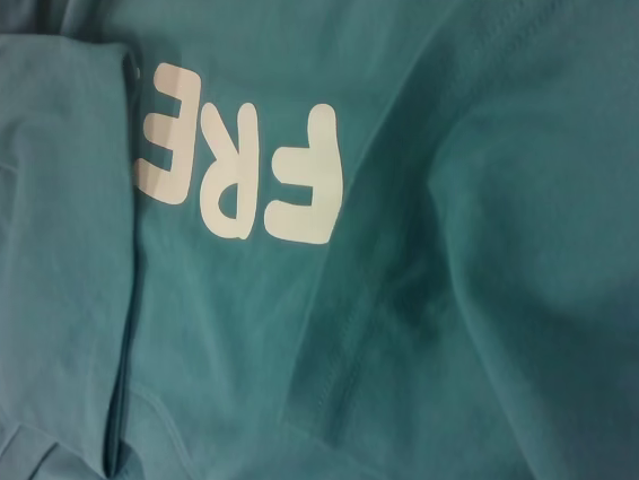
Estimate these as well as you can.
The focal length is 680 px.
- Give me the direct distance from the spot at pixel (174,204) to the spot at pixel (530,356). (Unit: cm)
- 15.5 cm.
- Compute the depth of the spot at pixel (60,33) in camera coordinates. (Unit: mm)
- 298 mm.
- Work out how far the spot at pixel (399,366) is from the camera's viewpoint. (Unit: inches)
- 7.9 in.
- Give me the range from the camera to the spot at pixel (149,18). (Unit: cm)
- 27.7 cm.
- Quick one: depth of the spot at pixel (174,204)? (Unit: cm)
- 27.3 cm.
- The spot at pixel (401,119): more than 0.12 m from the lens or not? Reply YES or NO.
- YES.
